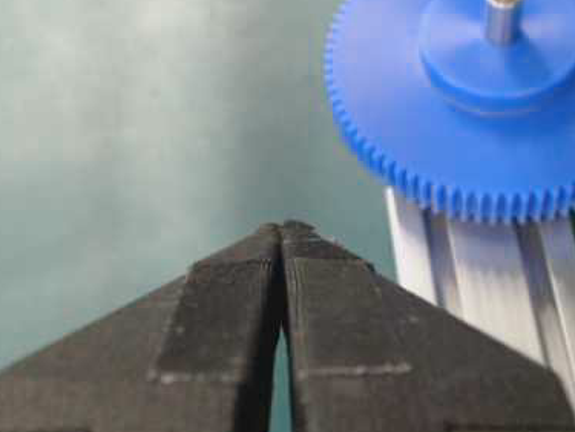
which nearer pixel 347,78 or pixel 151,114 = Pixel 347,78.
pixel 85,319 distance to camera = 36.5 cm.
pixel 218,124 distance from lens = 40.1 cm.
